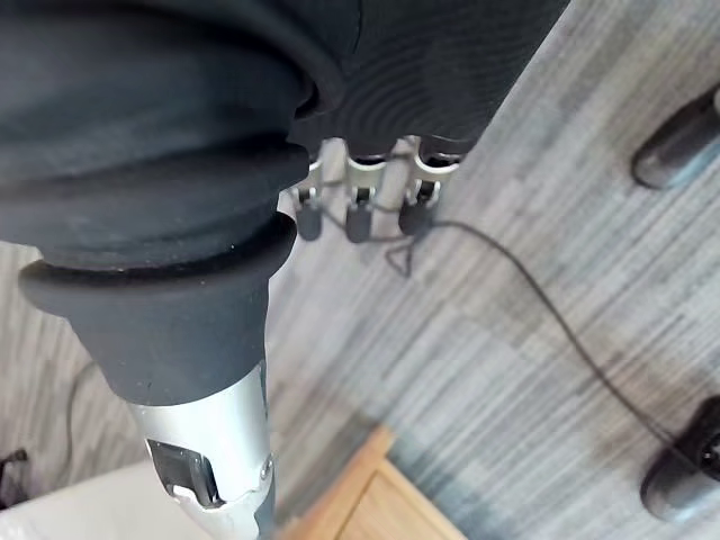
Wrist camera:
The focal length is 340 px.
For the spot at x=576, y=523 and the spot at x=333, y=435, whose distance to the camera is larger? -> the spot at x=333, y=435
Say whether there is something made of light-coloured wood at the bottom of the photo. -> Yes, there is.
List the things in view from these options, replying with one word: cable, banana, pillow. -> Cable
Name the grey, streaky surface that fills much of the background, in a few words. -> A wood-look floor
